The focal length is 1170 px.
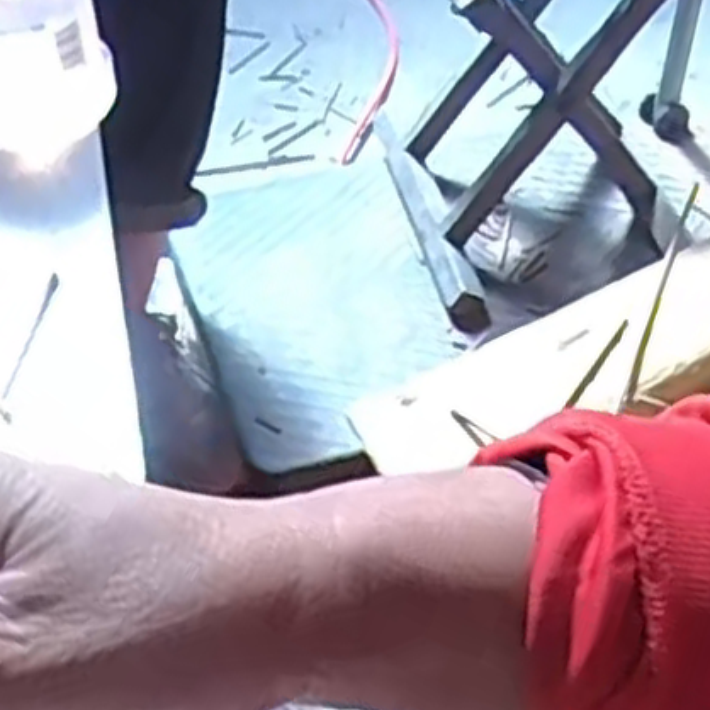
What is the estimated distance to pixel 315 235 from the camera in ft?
3.61

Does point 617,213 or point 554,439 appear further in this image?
point 617,213

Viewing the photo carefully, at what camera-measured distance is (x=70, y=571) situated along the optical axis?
228 mm

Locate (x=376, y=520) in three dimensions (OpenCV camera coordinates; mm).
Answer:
(5, 36, 259)

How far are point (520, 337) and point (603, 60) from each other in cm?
35.4

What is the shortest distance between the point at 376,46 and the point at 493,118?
0.22 metres

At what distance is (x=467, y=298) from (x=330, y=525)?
77.1 centimetres

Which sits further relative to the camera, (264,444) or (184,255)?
(184,255)

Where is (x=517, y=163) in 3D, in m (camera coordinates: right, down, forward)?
(0.148, -0.174, 1.058)

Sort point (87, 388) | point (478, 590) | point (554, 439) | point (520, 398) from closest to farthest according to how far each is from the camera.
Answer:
point (478, 590) → point (554, 439) → point (87, 388) → point (520, 398)

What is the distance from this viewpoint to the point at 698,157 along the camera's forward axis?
1197 mm

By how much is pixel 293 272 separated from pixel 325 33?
657mm

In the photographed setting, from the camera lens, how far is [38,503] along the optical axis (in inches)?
9.22

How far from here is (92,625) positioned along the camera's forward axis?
0.22 metres

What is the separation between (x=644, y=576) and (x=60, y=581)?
0.406ft

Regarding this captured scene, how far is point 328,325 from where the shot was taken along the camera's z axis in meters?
1.02

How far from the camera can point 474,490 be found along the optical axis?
27.8 centimetres

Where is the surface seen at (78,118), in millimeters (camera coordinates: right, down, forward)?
(-160, -137, 679)

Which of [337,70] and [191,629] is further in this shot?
[337,70]

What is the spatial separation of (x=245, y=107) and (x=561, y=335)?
0.77 metres

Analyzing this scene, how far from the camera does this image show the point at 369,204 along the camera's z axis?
113.5cm

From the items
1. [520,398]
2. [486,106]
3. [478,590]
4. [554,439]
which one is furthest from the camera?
[486,106]

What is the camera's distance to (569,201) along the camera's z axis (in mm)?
1120
